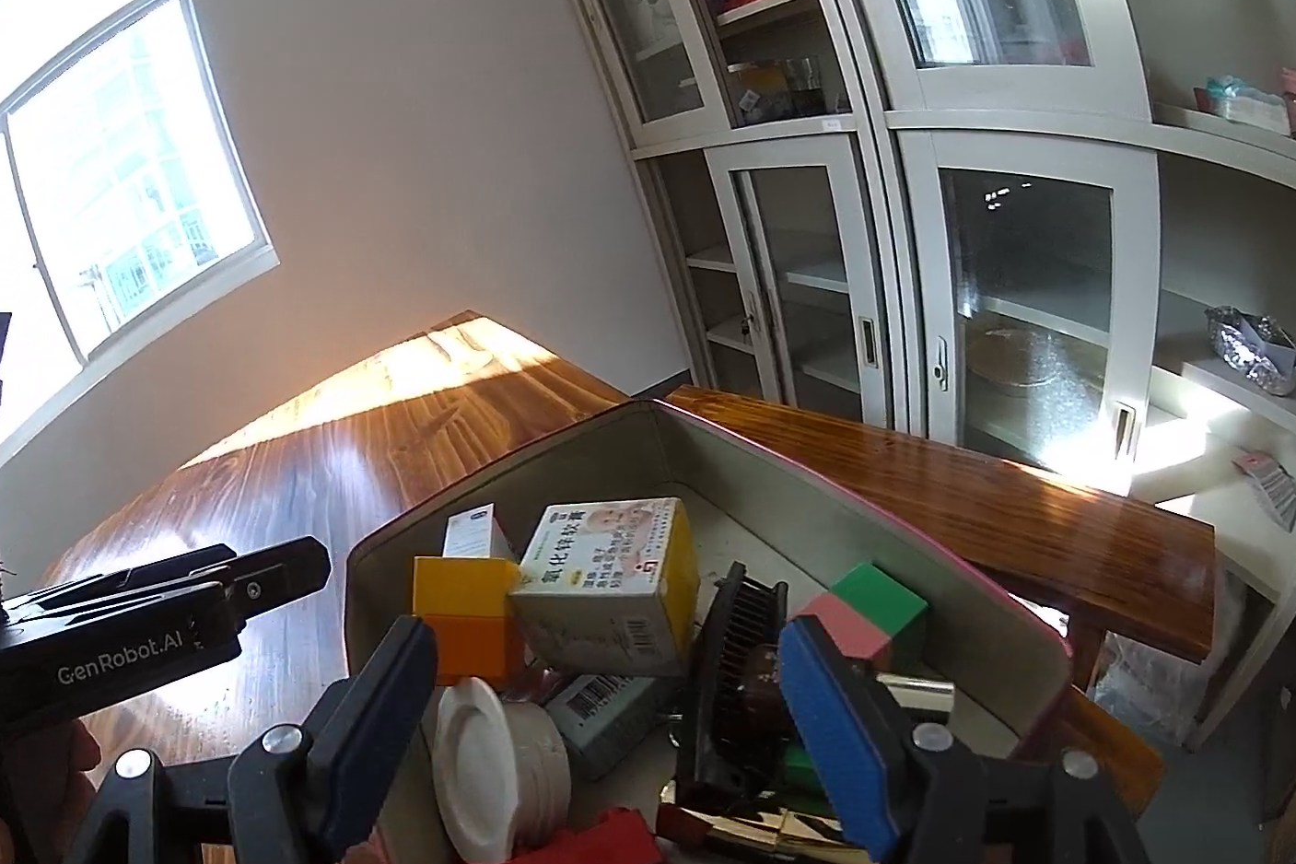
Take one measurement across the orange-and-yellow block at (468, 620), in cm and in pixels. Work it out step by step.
Actual span ≈ 3.8 cm
Opposite edges: (468, 557), (468, 676)
Apparent span = 676 - 557 = 119 px
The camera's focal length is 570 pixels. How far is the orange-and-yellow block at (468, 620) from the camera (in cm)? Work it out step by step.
Distance from the camera = focal length × actual span / apparent span = 570 × 3.8 / 119 = 18.2 cm
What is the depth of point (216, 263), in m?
1.148
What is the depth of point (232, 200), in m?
1.106
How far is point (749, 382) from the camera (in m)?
1.587
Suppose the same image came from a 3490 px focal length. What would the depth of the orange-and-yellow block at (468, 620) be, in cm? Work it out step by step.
Distance from the camera = focal length × actual span / apparent span = 3490 × 3.8 / 119 = 111.4 cm
